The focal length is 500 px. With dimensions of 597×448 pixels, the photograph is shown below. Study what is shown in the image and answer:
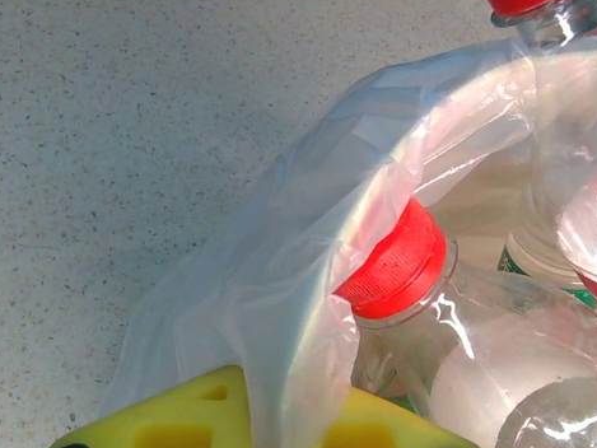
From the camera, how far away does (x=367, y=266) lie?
4.19 inches

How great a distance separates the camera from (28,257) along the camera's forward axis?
1.087 ft

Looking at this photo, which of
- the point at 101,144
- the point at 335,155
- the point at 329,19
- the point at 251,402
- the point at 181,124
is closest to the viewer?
the point at 251,402

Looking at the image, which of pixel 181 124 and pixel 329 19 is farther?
pixel 329 19

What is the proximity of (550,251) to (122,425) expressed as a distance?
0.383 feet

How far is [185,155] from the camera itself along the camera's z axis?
1.342 ft

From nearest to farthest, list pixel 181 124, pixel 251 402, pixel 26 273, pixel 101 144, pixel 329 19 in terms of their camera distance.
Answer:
1. pixel 251 402
2. pixel 26 273
3. pixel 101 144
4. pixel 181 124
5. pixel 329 19

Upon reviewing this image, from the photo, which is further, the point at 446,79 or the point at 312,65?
the point at 312,65

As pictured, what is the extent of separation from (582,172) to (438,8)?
57.9 centimetres

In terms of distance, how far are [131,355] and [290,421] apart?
0.30 m

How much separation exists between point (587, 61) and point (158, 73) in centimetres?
37.7

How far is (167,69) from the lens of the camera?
427mm

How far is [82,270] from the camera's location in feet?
1.13

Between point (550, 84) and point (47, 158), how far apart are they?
34.7cm

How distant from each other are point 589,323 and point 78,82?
387 millimetres

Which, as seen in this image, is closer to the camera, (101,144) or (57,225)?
(57,225)

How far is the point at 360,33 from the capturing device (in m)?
0.55

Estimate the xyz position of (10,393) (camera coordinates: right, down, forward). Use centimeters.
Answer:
(-18.4, 10.9, 30.3)

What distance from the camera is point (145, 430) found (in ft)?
0.22

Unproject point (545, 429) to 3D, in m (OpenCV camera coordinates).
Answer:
(0.056, 0.047, 0.118)

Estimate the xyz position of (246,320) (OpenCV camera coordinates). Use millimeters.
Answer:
(-9, 16, 81)

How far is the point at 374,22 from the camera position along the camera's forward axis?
0.56m

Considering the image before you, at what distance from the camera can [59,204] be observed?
351mm
